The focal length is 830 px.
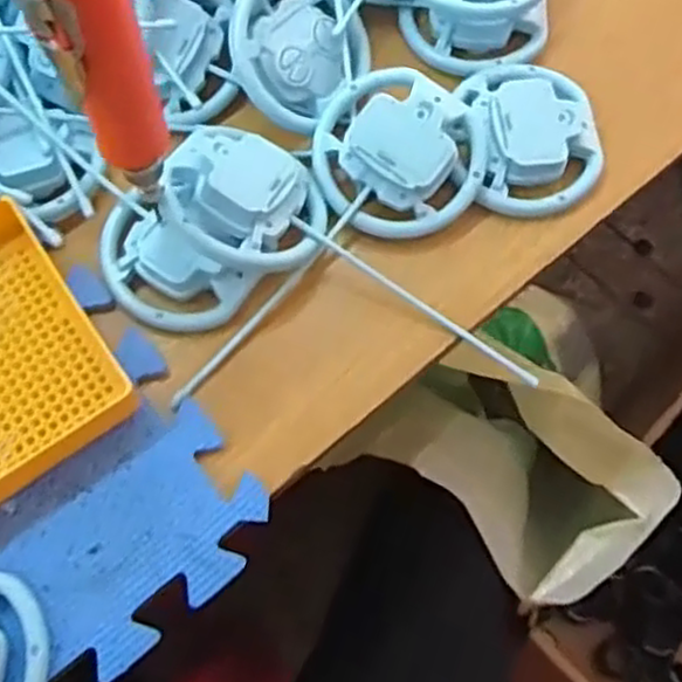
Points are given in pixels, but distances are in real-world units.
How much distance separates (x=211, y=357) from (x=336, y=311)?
0.257ft

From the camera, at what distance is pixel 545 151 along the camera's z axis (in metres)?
0.507

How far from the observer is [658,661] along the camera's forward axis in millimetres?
1158

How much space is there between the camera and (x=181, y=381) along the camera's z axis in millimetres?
487

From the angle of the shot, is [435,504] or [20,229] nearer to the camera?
[20,229]

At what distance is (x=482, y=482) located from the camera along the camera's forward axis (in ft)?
2.572

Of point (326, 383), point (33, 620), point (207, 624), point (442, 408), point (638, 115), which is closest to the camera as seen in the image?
point (33, 620)

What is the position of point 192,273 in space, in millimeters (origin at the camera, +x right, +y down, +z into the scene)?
(-86, -39, 476)

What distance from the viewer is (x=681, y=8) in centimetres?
58.7

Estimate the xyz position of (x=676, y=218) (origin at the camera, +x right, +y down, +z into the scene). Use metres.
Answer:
(0.575, -0.212, 1.440)

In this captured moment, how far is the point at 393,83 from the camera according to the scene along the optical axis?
50.7cm

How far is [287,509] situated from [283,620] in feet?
0.400

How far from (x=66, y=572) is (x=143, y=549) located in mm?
41

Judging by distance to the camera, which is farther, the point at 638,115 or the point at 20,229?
the point at 638,115

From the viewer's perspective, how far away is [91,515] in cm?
45.0

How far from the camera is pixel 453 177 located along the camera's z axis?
1.674ft

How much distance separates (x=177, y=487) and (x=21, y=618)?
9.8 centimetres

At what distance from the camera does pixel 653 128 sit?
548 millimetres

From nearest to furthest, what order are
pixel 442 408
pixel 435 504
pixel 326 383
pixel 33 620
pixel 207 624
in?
pixel 33 620 → pixel 326 383 → pixel 435 504 → pixel 442 408 → pixel 207 624

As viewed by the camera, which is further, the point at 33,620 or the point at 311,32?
the point at 311,32

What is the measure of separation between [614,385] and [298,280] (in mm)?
913

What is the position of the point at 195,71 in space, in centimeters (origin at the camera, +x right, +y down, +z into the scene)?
(-9.4, -17.4, 52.6)

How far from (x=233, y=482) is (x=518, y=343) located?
63.3cm
